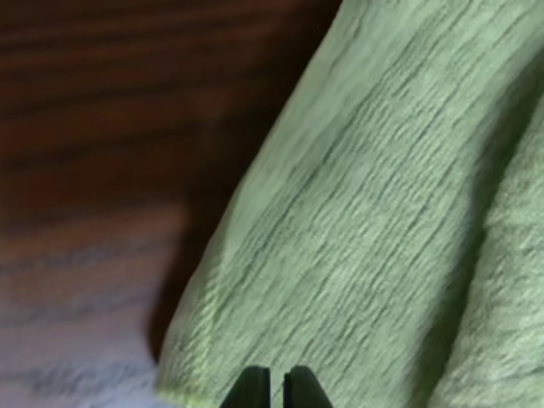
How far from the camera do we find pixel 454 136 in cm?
15.5

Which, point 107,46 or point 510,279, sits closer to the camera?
point 107,46

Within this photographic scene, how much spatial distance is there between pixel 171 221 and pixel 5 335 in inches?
1.95

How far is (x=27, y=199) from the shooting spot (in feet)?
0.403

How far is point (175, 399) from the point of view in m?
0.136

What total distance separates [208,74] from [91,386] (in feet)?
0.290

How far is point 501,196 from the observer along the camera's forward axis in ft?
0.503

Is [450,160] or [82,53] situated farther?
[450,160]

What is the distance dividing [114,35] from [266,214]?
0.197 feet

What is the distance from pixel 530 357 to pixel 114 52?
0.488 ft

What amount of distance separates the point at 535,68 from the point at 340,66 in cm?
6.4

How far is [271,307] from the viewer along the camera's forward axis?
0.146 metres

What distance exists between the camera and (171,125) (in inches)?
5.22

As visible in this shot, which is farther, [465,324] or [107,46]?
[465,324]

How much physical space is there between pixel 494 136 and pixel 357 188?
47mm

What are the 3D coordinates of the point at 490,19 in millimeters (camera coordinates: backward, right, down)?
(-150, 65, -55)

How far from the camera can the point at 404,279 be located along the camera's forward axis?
157 mm

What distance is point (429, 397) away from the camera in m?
0.162

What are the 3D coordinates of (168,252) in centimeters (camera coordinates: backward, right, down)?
(-13.6, -2.8, 1.3)

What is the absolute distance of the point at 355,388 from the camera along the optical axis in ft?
0.517

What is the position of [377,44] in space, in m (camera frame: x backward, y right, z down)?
(-0.143, 0.030, -0.045)
